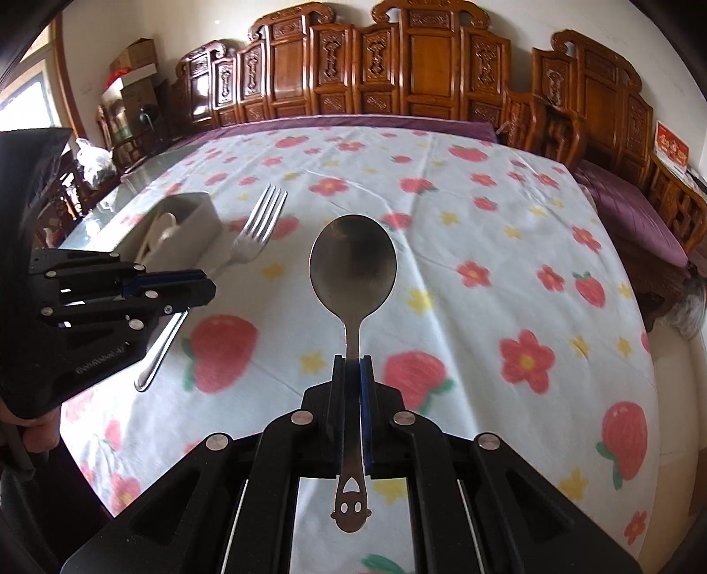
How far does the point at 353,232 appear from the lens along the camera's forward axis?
0.129 meters

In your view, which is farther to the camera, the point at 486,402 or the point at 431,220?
the point at 431,220

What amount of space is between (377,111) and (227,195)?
0.987 metres

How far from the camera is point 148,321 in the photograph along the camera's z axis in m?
0.103

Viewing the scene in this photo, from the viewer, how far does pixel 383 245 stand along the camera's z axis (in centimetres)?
13.0

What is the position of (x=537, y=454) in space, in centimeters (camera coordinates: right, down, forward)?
(13.3, 11.3, 13.8)

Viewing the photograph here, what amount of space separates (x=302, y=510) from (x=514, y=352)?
0.649 feet

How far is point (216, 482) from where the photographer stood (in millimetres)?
51

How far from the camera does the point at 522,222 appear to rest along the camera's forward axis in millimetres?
295

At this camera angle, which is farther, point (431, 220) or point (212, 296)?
point (431, 220)

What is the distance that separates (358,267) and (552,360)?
0.187m

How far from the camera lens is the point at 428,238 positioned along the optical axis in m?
0.283

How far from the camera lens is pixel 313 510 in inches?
5.32

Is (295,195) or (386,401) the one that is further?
(295,195)

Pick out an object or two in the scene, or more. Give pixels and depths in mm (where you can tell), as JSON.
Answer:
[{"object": "purple cushioned bench", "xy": [632, 208]}, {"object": "steel spoon", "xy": [352, 261], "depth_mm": 130}]

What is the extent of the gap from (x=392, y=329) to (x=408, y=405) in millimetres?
65

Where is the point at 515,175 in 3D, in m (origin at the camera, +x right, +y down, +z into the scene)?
(0.285, -0.214, 0.379)

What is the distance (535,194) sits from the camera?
13.40 inches
